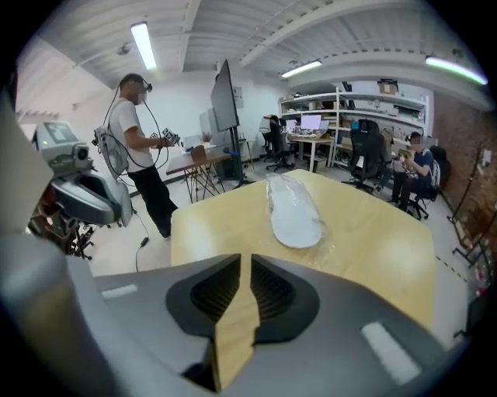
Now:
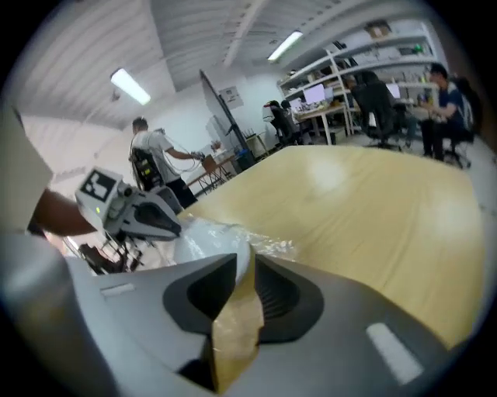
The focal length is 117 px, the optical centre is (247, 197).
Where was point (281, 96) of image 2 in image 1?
[279, 112]
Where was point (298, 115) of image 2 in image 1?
[291, 136]
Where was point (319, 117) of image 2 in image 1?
[308, 143]
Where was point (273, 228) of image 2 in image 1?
[328, 246]
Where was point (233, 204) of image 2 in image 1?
[269, 216]
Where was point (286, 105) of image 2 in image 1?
[283, 122]
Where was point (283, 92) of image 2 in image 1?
[282, 110]
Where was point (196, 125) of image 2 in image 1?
[190, 110]
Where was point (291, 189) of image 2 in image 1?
[326, 214]
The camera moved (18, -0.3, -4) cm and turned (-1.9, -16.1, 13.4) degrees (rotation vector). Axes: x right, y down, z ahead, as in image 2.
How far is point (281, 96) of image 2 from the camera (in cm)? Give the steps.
Same point in image 1: (279, 112)
Lens distortion: too large to triangulate
Depth ~ 297.7 cm
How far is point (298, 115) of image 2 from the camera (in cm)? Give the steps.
Same point in image 1: (291, 136)
Lens distortion: too large to triangulate
Depth ~ 202.4 cm
